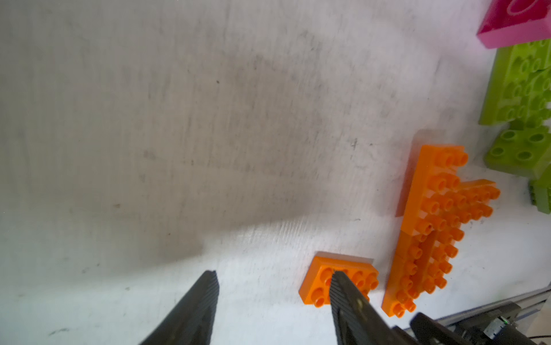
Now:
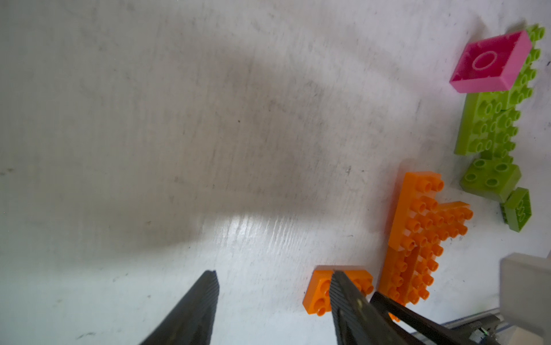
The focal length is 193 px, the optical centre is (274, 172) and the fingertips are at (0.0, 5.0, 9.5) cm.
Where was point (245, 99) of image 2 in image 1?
[223, 53]
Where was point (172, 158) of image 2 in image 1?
[137, 128]
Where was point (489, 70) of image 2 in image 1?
[528, 13]
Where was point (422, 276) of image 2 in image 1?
[439, 263]
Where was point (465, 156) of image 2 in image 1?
[492, 127]
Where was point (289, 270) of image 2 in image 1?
[288, 259]
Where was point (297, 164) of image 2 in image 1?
[292, 136]
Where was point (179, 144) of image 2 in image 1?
[145, 110]
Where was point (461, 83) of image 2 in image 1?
[492, 34]
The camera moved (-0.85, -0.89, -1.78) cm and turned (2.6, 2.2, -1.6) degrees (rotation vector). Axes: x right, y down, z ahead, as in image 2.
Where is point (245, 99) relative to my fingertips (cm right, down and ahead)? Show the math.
Match in image 1: (223, 53)
Lens distortion: small
Without the rotation = (223, 53) rotated by (-2.6, -2.2, 1.6) degrees = (220, 62)
Disparity in y = 62 − 99 = -37 px
Pixels from centre = 62 − 172 = -110 px
Depth = (focal length × move down − pixels from centre × move ahead) / disparity = (193 × (-0.89) − (-110) × (-1.78)) / (-37) = (-171.77 − 195.8) / (-37) = -367.57 / (-37) = 9.9 cm
Right of the camera ≈ -1.5 cm
Down from the camera ≈ -3.5 cm
From the fingertips = (right, down, depth) − fingertips = (-1.5, -3.5, 9.9) − (0.0, 5.0, 9.5) = (-1.5, -8.5, 0.4) cm
Would the fingertips close on that exact spot? no
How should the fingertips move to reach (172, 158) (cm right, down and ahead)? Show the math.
Match in image 1: (137, 128)
Lens distortion: small
Without the rotation = (137, 128) rotated by (-2.6, -2.2, 1.6) degrees = (128, 132)
Disparity in x = 128 − 172 = -44 px
Pixels from centre = 128 − 274 = -146 px
Depth = (focal length × move right − pixels from centre × move ahead) / disparity = (193 × (-0.85) − (-146) × (-1.78)) / (-44) = (-164.05 − 259.88) / (-44) = -423.93 / (-44) = 9.6 cm
Right of the camera = (x − centre x) × depth / focal length = (172 − 274) × 9.6 / 193 = -5.1 cm
Down from the camera = (y − centre y) × depth / focal length = (158 − 172) × 9.6 / 193 = -0.7 cm
From the fingertips = (right, down, depth) − fingertips = (-5.1, -0.7, 9.6) − (0.0, 5.0, 9.5) = (-5.1, -5.7, 0.1) cm
Would the fingertips close on that exact spot? no
